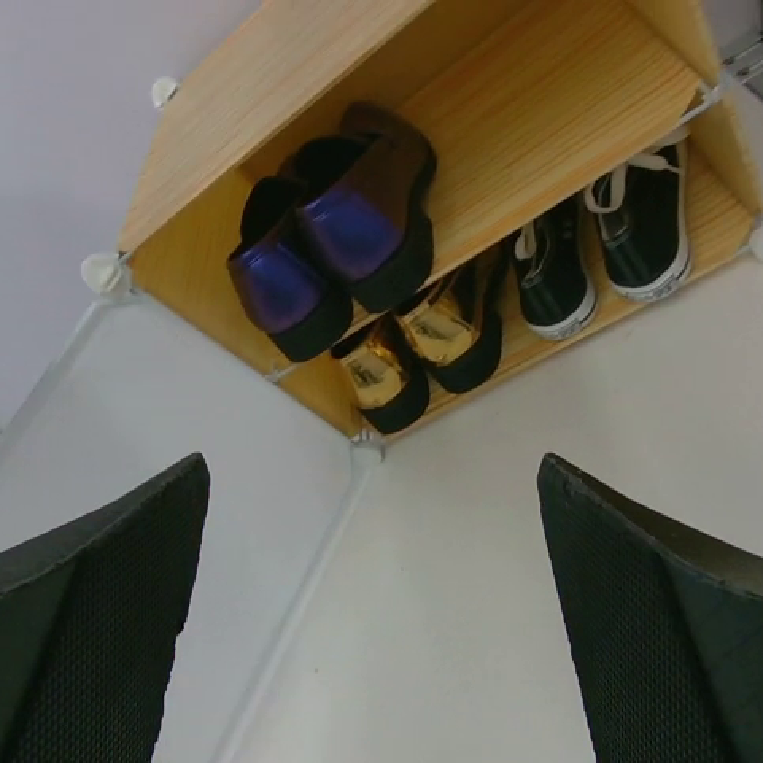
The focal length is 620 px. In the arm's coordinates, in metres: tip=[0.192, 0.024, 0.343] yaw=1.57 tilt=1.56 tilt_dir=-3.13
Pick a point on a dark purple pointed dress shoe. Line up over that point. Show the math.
Dark purple pointed dress shoe: pixel (290, 301)
Where the gripper would land: (728, 708)
Offset right in the image ~ -0.180 m
Offset up in the image ~ 0.285 m
Image right, in the arm's axes = (cos(yaw), sin(yaw)) = (cos(1.57), sin(1.57)) = (0.001, 1.000)
Image up, in the arm's axes = (-sin(yaw), cos(yaw)) = (-1.000, 0.001)
Move = offset right * image right + offset up * image up = -0.180 * (0.001, 1.000) + 0.285 * (-1.000, 0.001) = (-0.285, -0.180) m
Goal = tip + move = (0.192, 0.024) + (-0.285, -0.180) = (-0.093, -0.156) m
Distance to move = sqrt((-0.285)**2 + (-0.180)**2) = 0.337 m
Lined up to begin with (within 0.02 m)? 0.337 >= 0.02, so no
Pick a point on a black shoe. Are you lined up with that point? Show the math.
Black shoe: pixel (636, 202)
Where the gripper would land: (728, 708)
Offset right in the image ~ 0.069 m (measured in the arm's xy plane; from this camera angle, the point appears left of the landing spot)
Offset up in the image ~ 0.346 m
Image right, in the arm's axes = (cos(yaw), sin(yaw)) = (cos(1.57), sin(1.57)) = (0.001, 1.000)
Image up, in the arm's axes = (-sin(yaw), cos(yaw)) = (-1.000, 0.001)
Move = offset right * image right + offset up * image up = 0.069 * (0.001, 1.000) + 0.346 * (-1.000, 0.001) = (-0.346, 0.069) m
Goal = tip + move = (0.192, 0.024) + (-0.346, 0.069) = (-0.154, 0.093) m
Distance to move = sqrt((-0.346)**2 + 0.069**2) = 0.353 m
Lined up (within 0.02 m)? 0.353 >= 0.02, so no
